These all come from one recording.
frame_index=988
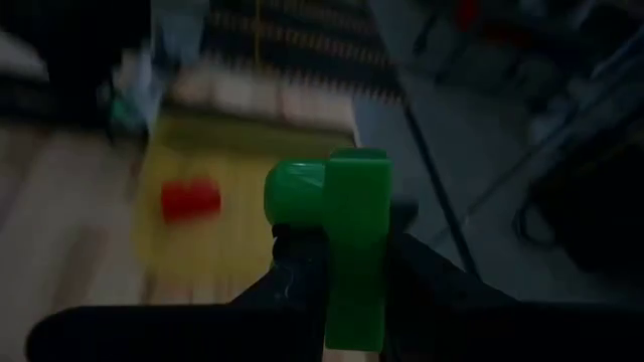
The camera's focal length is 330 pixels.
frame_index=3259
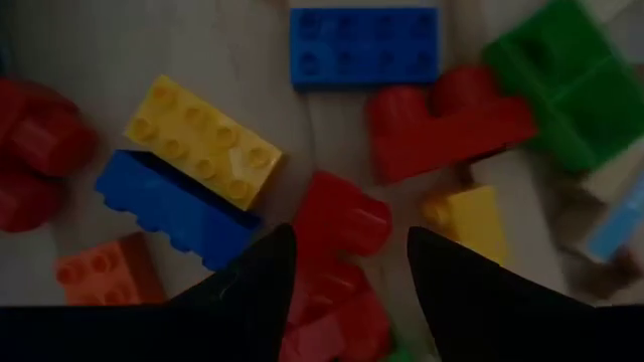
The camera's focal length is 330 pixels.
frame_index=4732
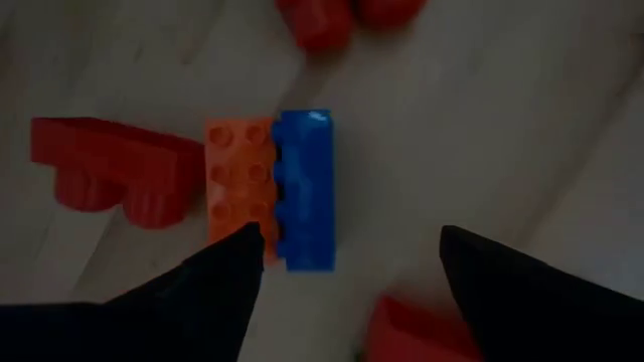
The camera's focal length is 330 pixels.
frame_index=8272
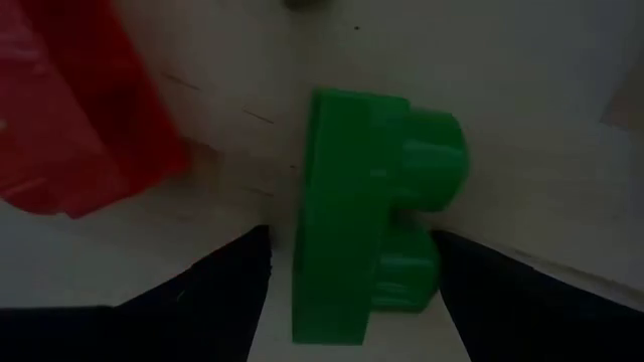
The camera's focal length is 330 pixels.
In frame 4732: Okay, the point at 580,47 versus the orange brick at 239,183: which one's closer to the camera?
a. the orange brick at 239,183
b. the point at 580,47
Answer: a.
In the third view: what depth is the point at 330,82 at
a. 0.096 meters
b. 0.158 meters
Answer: b.
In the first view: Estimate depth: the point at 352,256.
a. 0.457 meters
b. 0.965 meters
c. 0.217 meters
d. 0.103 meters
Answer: d.
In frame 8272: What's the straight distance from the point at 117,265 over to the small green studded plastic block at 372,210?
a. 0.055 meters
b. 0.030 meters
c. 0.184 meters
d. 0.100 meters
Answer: d.
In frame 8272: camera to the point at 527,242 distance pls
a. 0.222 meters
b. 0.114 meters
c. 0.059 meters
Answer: b.
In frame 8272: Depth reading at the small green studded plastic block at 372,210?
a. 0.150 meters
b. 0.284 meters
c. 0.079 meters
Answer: c.
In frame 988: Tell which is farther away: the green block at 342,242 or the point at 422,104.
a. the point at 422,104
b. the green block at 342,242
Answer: a.
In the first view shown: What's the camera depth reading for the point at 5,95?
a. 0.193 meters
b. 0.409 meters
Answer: b.
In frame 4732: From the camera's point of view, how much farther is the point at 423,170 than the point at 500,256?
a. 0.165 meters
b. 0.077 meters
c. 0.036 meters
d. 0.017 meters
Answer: b.
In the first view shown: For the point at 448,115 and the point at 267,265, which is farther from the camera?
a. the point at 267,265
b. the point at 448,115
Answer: b.
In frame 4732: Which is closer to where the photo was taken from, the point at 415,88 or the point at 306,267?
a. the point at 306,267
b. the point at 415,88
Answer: a.
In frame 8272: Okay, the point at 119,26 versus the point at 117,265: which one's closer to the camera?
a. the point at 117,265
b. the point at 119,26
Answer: b.
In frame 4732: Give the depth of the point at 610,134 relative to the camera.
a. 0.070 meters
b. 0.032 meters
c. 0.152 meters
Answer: c.
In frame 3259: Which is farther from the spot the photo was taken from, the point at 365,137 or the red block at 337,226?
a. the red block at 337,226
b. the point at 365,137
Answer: b.
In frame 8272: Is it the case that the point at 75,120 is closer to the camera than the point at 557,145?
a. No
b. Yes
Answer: b.
